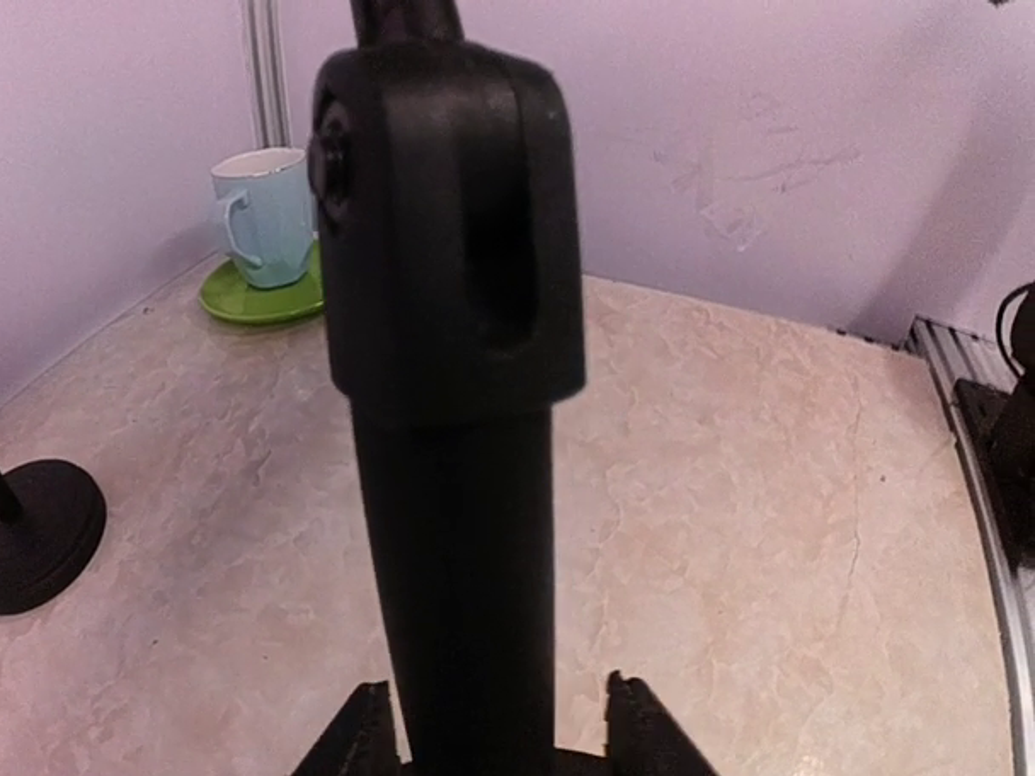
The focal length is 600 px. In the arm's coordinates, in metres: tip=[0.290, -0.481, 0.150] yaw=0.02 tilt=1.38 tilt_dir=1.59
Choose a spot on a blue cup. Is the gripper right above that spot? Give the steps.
Blue cup: pixel (261, 186)
Spot straight below the gripper: (499, 706)
Gap right in the image ≈ -0.178 m
Gap up in the image ≈ 0.404 m
Image right, in the arm's axes = (cos(yaw), sin(yaw)) = (cos(0.02), sin(0.02)) = (1.000, 0.020)
Image up, in the arm's axes = (-sin(yaw), cos(yaw)) = (-0.020, 1.000)
Move = gap right × image right + gap up × image up = -0.178 × (1.000, 0.020) + 0.404 × (-0.020, 1.000) = (-0.186, 0.400) m
Target = tip + move = (0.290, -0.481) + (-0.186, 0.400) = (0.104, -0.081) m
Length of the move = √((-0.186)² + 0.400²) = 0.441 m
Lined up (within 0.02 m)? 0.441 ≥ 0.02, so no
